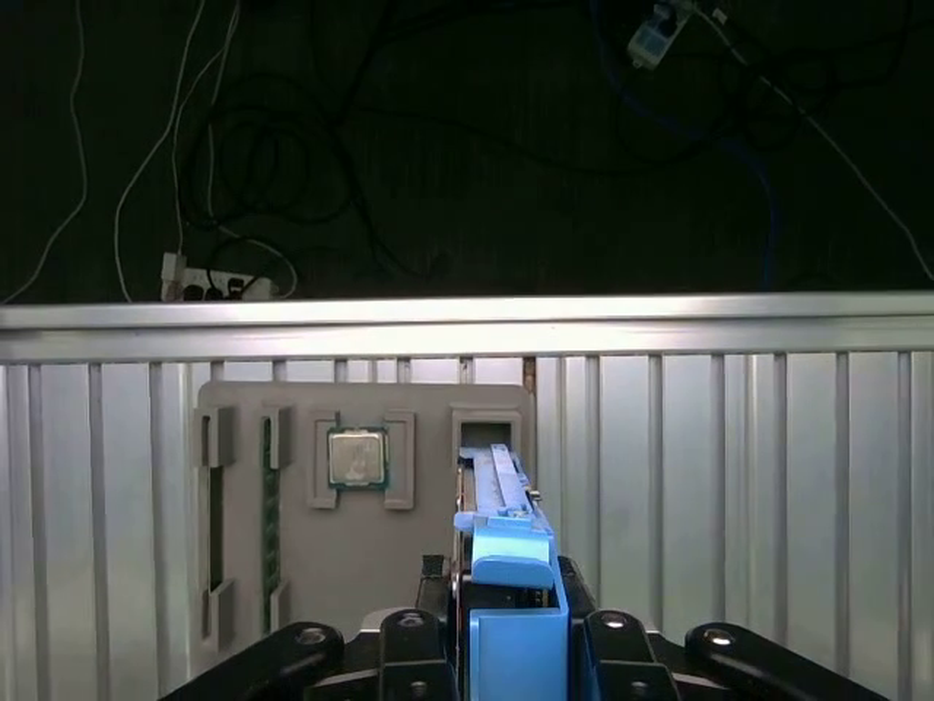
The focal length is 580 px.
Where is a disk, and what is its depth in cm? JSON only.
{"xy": [507, 548], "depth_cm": 13.2}
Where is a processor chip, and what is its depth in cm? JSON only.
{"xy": [358, 460], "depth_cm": 34.8}
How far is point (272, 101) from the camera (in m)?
1.202
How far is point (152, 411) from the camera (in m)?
0.369
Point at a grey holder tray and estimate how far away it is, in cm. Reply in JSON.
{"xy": [294, 586], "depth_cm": 36.1}
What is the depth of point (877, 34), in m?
1.177
